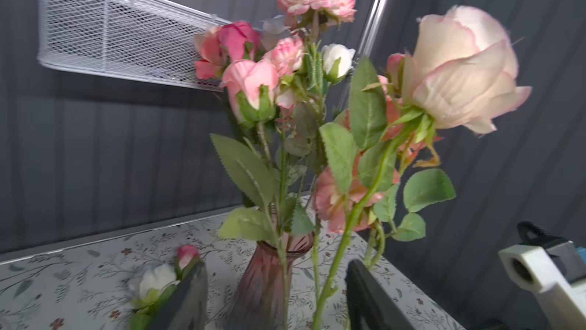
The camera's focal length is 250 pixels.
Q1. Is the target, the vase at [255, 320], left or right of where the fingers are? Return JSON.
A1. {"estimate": "left"}

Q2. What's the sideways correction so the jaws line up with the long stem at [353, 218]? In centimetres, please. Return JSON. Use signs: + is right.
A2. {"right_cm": 5.6}

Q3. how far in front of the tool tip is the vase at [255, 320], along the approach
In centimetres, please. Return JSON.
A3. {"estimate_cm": 15.4}

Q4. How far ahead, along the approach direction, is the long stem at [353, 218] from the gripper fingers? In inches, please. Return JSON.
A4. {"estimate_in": 2.7}

